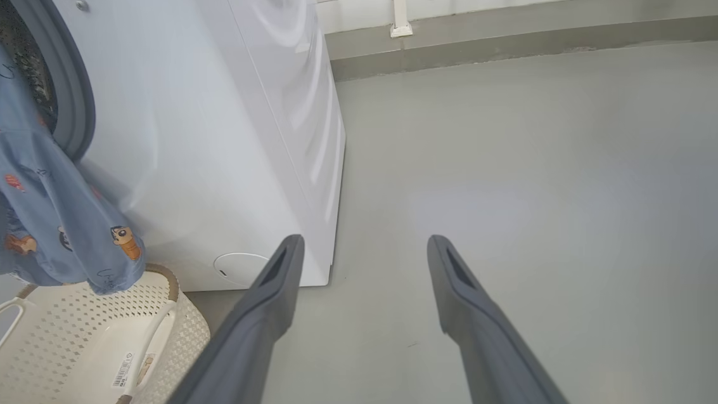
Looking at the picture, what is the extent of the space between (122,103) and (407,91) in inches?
28.19

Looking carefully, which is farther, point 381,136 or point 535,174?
point 381,136

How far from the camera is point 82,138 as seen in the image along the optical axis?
0.311m

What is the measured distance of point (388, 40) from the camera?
3.042ft

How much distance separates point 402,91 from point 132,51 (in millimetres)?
724

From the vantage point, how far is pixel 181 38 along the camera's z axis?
0.219 m

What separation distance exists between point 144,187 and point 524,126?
28.16 inches

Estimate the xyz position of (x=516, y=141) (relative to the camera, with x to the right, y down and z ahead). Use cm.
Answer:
(33.8, -12.9, 65.2)

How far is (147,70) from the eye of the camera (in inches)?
9.53

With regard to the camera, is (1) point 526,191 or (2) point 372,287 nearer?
(2) point 372,287

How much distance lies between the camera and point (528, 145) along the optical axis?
24.96 inches

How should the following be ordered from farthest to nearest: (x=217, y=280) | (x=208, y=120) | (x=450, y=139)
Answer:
(x=450, y=139)
(x=217, y=280)
(x=208, y=120)

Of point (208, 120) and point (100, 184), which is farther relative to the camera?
point (100, 184)

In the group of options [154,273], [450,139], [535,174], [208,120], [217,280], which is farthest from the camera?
[450,139]

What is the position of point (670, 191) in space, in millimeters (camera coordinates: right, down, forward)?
(518, -17, 493)

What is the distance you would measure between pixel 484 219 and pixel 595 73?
22.67 inches

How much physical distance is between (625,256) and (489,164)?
266 millimetres

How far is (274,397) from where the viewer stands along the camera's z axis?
397mm

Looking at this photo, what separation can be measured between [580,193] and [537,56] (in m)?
0.544

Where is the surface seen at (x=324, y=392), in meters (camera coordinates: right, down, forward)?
(-0.042, 0.241, 0.390)

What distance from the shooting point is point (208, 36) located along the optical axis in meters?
0.220

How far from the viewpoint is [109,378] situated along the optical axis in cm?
45.9

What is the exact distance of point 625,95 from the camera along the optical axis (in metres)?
0.686
